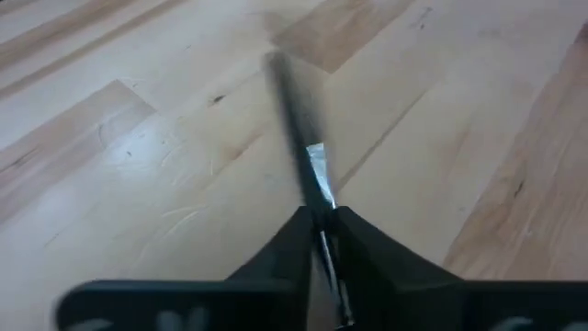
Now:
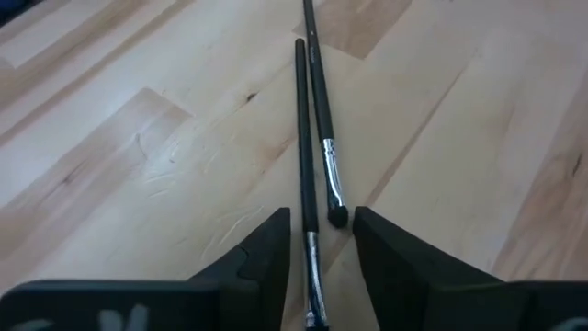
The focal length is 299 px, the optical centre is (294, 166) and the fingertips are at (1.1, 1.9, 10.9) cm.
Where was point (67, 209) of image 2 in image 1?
[13, 191]
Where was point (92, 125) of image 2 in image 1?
[55, 111]
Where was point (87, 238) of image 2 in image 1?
[28, 221]
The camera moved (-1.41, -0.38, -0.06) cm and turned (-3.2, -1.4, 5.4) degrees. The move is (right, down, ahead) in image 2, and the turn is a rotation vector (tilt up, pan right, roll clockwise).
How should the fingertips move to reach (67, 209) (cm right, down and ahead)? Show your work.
In image 1: (13, 191)
Lens distortion: small
With the camera's turn undone = (13, 191) rotated by (3.2, 1.4, -5.4) degrees = (31, 199)
Disparity in x = 31 - 67 = -36 px
Pixels from centre = 31 - 294 = -263 px
Depth = (focal length * move right - pixels from centre * move ahead) / disparity = (299 * (-1.41) - (-263) * (-0.06)) / (-36) = (-421.59 - 15.78) / (-36) = -437.37 / (-36) = 12.1 cm
Right of the camera = (x - centre x) * depth / focal length = (67 - 294) * 12.1 / 299 = -9.2 cm
Down from the camera = (y - centre y) * depth / focal length = (209 - 166) * 12.1 / 299 = 1.7 cm
From the fingertips = (right, down, depth) - fingertips = (-9.2, 1.7, 12.1) - (1.1, 1.9, 10.9) = (-10.3, -0.2, 1.2) cm
Is that point where the fingertips would close? no
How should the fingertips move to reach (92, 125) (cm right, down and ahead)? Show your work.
In image 1: (55, 111)
Lens distortion: small
With the camera's turn undone = (55, 111) rotated by (3.2, 1.4, -5.4) degrees = (60, 117)
Disparity in x = 60 - 92 = -32 px
Pixels from centre = 60 - 294 = -234 px
Depth = (focal length * move right - pixels from centre * move ahead) / disparity = (299 * (-1.41) - (-234) * (-0.06)) / (-32) = (-421.59 - 14.04) / (-32) = -435.63 / (-32) = 13.6 cm
Right of the camera = (x - centre x) * depth / focal length = (92 - 294) * 13.6 / 299 = -9.2 cm
Down from the camera = (y - centre y) * depth / focal length = (125 - 166) * 13.6 / 299 = -1.9 cm
From the fingertips = (right, down, depth) - fingertips = (-9.2, -1.9, 13.6) - (1.1, 1.9, 10.9) = (-10.3, -3.8, 2.7) cm
Is that point where the fingertips would close? no
